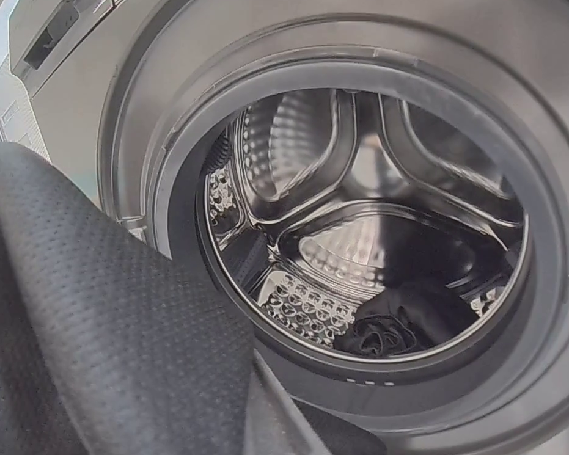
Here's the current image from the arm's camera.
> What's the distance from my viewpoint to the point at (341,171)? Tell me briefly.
47.9 cm, roughly.
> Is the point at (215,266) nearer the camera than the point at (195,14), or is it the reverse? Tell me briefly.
The point at (195,14) is closer.
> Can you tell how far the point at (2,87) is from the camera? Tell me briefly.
Estimated at 149.6 cm.
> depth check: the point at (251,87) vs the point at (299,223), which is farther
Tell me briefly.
The point at (299,223).
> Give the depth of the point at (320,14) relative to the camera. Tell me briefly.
15.1 cm or so.
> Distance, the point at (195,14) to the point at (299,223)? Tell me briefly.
About 41.9 cm apart.
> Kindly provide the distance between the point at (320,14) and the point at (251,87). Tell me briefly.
Just about 5.8 cm.
